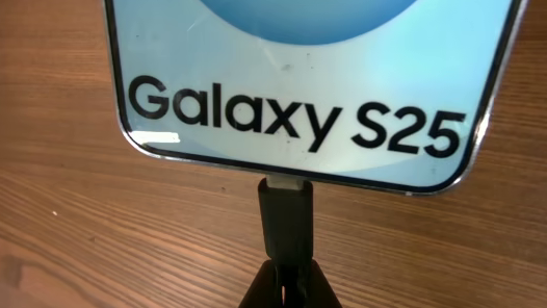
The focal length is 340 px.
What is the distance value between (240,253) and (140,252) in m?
0.120

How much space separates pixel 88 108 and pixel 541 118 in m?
0.402

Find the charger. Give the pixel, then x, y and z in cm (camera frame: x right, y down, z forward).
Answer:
(286, 214), at (0.3, 1.4, 7.7)

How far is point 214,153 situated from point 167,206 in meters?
0.281

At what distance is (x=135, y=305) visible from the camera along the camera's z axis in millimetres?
357

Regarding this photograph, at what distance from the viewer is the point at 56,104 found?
39.5cm

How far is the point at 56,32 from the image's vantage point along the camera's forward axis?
389mm

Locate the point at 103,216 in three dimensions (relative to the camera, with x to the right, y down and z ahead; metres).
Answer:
(-0.182, 0.067, 0.370)

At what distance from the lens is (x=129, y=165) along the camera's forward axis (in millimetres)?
348

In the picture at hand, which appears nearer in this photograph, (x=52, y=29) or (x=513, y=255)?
(x=513, y=255)

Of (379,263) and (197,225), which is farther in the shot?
(197,225)

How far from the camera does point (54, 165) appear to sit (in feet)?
1.319

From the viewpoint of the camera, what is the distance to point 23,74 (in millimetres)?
420

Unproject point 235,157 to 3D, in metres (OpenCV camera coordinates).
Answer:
(-0.007, 0.001, 0.066)

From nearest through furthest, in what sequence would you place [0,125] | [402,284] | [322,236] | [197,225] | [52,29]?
[402,284] < [322,236] < [197,225] < [52,29] < [0,125]

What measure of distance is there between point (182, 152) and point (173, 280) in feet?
0.989

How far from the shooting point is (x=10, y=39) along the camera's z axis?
1.403 ft

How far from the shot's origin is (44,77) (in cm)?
40.2
